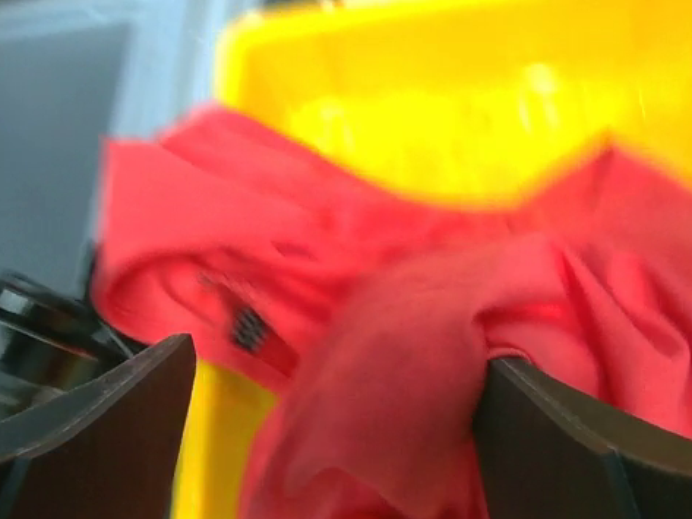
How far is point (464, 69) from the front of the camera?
30.8 centimetres

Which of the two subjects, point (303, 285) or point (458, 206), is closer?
point (303, 285)

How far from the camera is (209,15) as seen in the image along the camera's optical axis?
39.2cm

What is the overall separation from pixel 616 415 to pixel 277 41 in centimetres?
24.9

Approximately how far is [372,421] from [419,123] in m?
0.219

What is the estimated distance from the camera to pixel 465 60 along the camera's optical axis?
0.994 ft

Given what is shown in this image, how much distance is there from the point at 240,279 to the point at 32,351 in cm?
8.1

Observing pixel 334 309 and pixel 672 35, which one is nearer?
pixel 334 309

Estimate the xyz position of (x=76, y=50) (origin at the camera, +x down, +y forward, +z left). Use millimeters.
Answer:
(-151, 411, 194)

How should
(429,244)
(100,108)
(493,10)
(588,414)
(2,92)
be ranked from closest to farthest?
(588,414) → (429,244) → (493,10) → (100,108) → (2,92)

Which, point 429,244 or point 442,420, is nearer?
point 442,420

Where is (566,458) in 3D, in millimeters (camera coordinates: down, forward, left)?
(29, 83, -32)

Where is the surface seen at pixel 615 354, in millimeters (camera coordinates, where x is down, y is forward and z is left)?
(25, 152, -71)

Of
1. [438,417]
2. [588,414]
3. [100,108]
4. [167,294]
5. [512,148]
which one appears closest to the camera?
[588,414]

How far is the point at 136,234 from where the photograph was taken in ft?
0.747

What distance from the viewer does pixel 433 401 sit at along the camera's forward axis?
0.131m

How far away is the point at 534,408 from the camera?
0.097m

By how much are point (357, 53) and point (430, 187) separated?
7.9 cm

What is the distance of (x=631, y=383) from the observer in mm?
150

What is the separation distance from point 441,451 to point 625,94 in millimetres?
240

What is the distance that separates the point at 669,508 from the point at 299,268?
185mm

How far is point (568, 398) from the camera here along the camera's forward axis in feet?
0.320

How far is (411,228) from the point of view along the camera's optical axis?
25.6 cm
